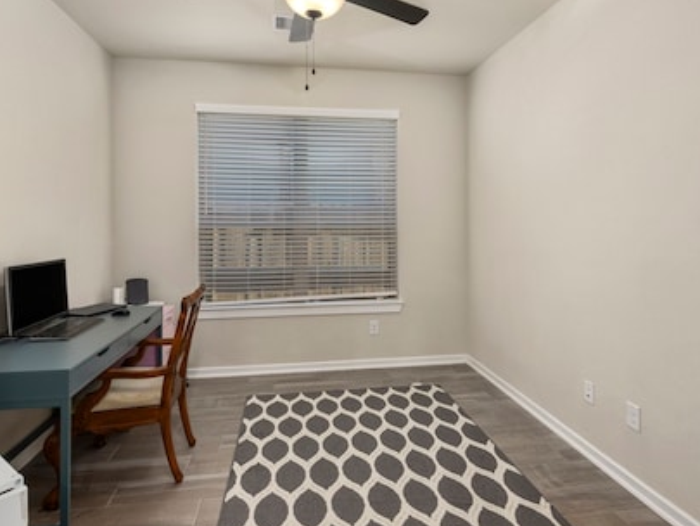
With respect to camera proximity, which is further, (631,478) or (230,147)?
(230,147)

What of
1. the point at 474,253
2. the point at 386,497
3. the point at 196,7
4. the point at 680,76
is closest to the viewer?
the point at 680,76

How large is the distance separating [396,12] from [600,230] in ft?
5.16

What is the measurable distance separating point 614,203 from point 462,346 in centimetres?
217

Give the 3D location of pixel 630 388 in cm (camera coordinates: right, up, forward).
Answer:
(139, -60, 215)

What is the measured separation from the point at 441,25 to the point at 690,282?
7.04 feet

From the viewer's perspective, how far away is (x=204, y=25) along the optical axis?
9.12ft

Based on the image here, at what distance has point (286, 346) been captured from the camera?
12.4 ft

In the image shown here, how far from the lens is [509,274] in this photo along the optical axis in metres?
3.25

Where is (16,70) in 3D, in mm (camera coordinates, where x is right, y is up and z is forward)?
(-1771, 1035, 2199)

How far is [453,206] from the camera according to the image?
390 cm

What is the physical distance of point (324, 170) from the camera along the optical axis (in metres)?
3.68

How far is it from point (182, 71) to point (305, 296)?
85.0 inches

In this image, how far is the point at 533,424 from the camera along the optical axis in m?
2.84

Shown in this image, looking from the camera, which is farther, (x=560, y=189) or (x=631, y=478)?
(x=560, y=189)

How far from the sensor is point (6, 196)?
7.19 ft

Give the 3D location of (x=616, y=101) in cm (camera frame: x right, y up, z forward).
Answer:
(136, 83, 208)

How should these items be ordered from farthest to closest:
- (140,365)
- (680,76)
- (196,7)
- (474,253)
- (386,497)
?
(474,253) → (140,365) → (196,7) → (386,497) → (680,76)

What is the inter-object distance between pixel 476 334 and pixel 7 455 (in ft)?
10.7

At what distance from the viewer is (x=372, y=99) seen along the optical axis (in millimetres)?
3665

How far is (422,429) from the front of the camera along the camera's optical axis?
275 centimetres

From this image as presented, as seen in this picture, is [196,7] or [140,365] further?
[140,365]

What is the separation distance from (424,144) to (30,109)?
9.44ft
